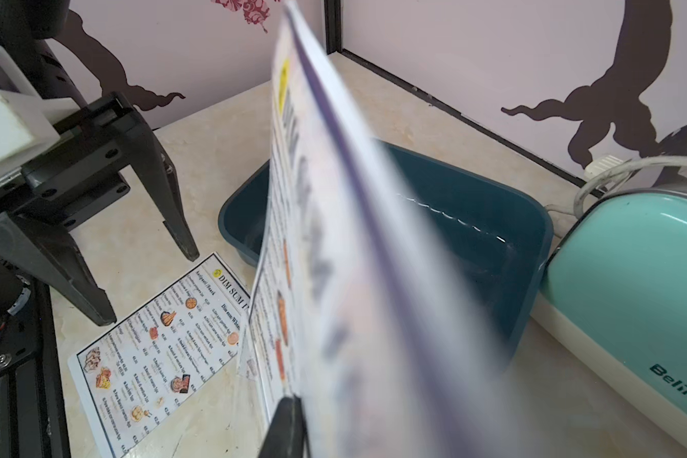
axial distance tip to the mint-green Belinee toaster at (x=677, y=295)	14.9 centimeters
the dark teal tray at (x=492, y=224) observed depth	45.9 centimeters
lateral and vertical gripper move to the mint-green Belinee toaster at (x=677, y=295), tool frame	right by 27.7 centimeters and down by 7.7 centimeters
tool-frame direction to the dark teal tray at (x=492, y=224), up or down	down
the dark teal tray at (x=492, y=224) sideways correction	right by 24.2 centimeters
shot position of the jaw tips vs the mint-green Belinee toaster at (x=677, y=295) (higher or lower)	lower
